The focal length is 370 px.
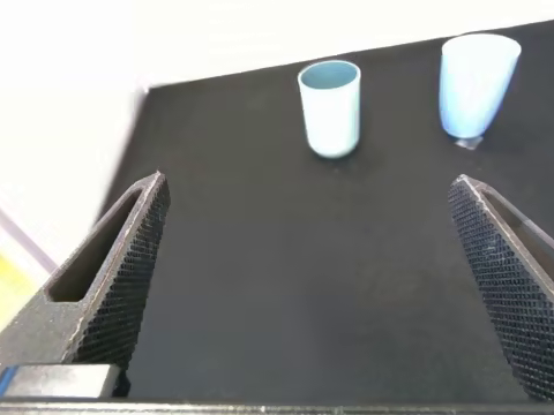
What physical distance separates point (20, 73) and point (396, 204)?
0.441m

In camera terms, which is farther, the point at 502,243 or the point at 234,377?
the point at 234,377

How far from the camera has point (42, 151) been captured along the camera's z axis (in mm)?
423

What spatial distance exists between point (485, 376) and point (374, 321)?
0.291 feet

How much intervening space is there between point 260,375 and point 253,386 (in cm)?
1.0

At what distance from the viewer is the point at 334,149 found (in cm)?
46.2

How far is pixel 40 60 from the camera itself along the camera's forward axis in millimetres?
442

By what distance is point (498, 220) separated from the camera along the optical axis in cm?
9.8

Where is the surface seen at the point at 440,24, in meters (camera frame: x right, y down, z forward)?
(0.288, -0.322, 0.652)

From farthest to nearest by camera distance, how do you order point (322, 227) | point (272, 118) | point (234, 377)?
point (272, 118), point (322, 227), point (234, 377)

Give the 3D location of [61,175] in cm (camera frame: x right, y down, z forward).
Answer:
(-26.2, -3.9, 44.9)

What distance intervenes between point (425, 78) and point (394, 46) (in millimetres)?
133

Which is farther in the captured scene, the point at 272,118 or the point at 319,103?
the point at 272,118

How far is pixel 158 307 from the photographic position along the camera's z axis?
370 millimetres

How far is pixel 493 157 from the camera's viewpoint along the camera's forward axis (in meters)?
0.434

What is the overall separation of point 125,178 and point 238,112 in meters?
0.208

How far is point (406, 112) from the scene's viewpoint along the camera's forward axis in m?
0.528

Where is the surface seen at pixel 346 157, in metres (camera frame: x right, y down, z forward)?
(0.090, -0.065, 0.484)

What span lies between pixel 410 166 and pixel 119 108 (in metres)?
0.471

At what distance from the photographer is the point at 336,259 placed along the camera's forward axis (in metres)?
0.374

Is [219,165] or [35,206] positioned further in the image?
[219,165]

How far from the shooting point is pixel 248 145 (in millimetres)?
540

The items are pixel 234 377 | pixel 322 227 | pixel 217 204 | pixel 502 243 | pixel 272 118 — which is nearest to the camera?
pixel 502 243
